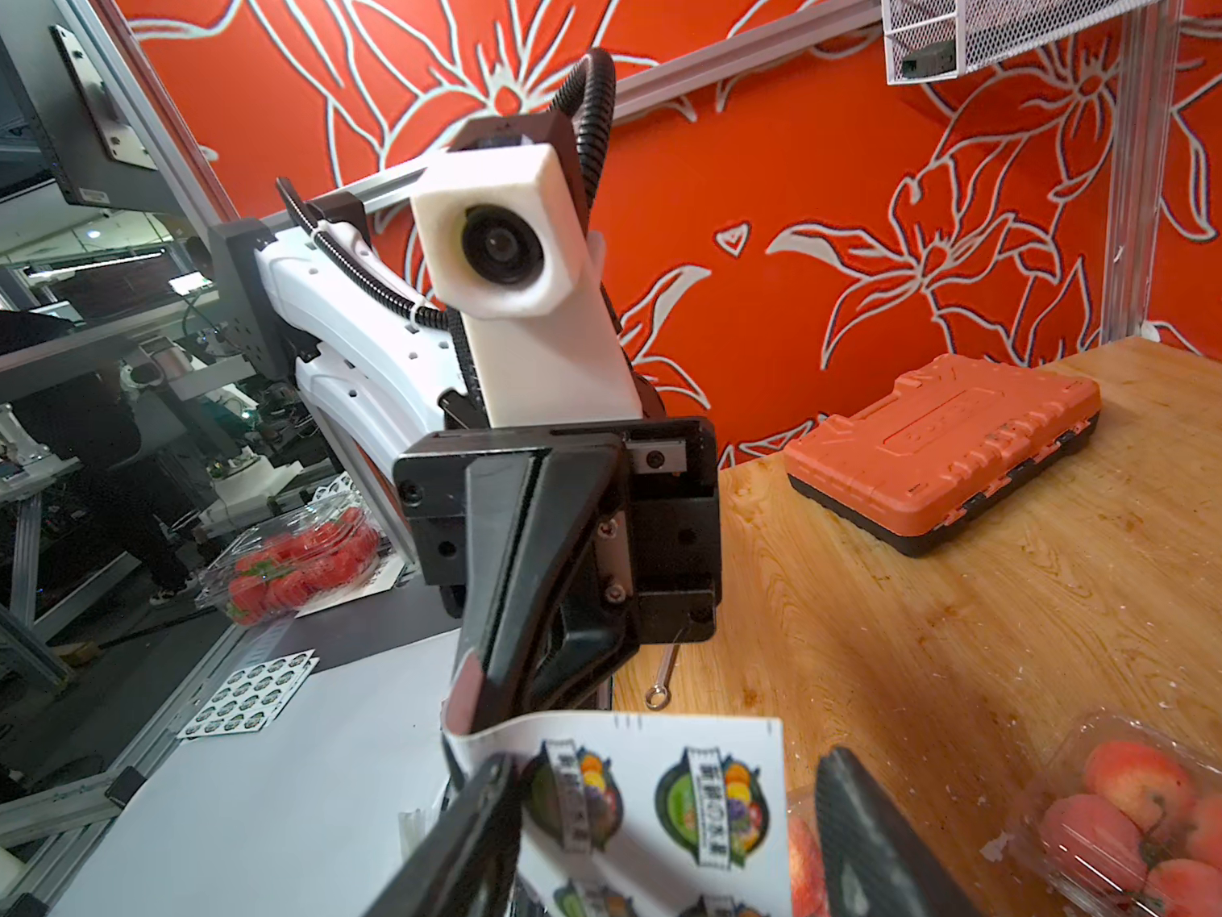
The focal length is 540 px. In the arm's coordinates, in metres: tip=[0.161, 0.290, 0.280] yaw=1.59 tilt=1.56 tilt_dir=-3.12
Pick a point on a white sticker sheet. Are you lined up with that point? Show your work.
White sticker sheet: pixel (669, 828)
Going straight down, the gripper lands at: (674, 781)
Error right in the picture: about 0.000 m
Error up in the picture: about -0.009 m
Picture right, in the arm's axes = (cos(yaw), sin(yaw)) = (cos(1.59), sin(1.59)) = (-0.019, 1.000)
Picture up, in the arm's axes = (-sin(yaw), cos(yaw)) = (-1.000, -0.019)
Move = error right * picture right + error up * picture up = 0.000 * (-0.019, 1.000) + (-0.009) * (-1.000, -0.019) = (0.009, 0.000) m
Goal = tip + move = (0.161, 0.290) + (0.009, 0.000) = (0.170, 0.290) m
Length of the move = sqrt(0.009^2 + 0.000^2) = 0.009 m
Lined up (within 0.02 m)? 0.009 < 0.02, so yes
